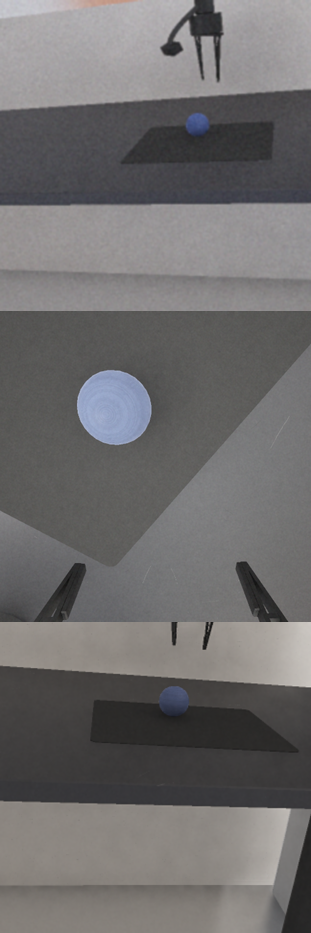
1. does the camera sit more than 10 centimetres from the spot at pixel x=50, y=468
yes
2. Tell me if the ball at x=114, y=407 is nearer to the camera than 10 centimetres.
no
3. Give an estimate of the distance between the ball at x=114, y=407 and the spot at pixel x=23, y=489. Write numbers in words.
sixteen centimetres
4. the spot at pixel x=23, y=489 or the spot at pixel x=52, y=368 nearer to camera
the spot at pixel x=52, y=368
